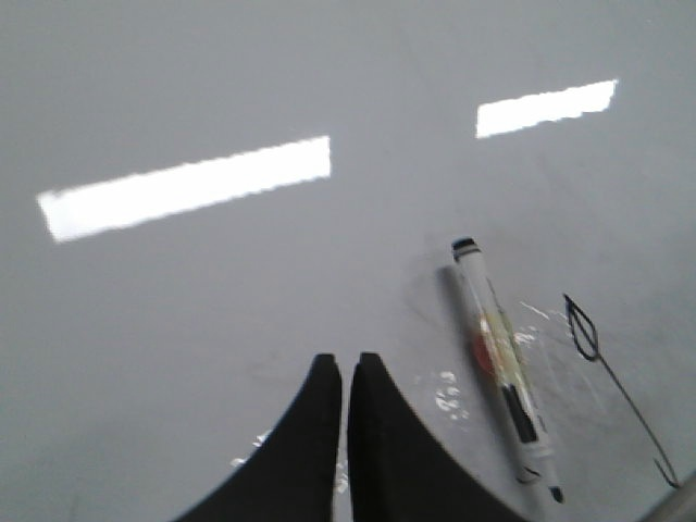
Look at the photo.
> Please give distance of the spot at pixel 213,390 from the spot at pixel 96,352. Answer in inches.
2.1 inches
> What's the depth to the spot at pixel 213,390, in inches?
9.6 inches
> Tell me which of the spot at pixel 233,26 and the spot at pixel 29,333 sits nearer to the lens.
the spot at pixel 29,333
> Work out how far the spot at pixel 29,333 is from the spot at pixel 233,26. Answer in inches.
7.9 inches
